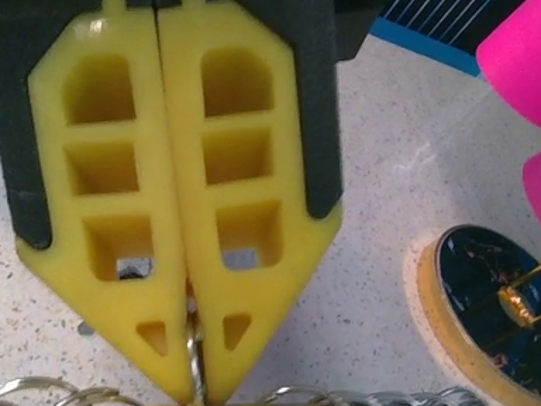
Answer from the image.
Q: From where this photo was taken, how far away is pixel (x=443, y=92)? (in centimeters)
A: 67.9
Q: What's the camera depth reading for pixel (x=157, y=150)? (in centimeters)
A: 8.0
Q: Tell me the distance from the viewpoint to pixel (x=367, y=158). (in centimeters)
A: 51.1
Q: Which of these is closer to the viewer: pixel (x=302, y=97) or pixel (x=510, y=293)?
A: pixel (x=302, y=97)
